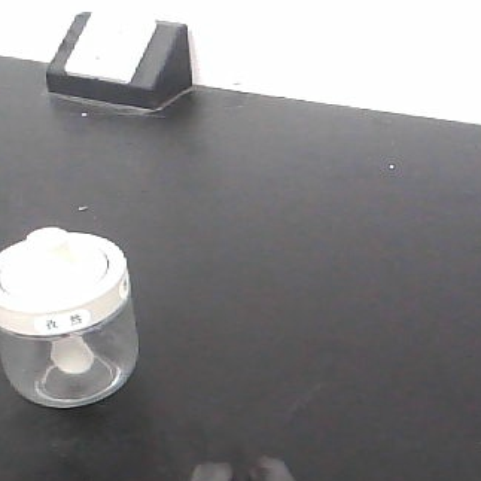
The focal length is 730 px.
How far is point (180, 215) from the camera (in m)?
0.625
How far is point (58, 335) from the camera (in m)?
0.393
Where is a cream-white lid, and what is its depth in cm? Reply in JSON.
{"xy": [55, 282], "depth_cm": 39.9}
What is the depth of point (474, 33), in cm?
70.5
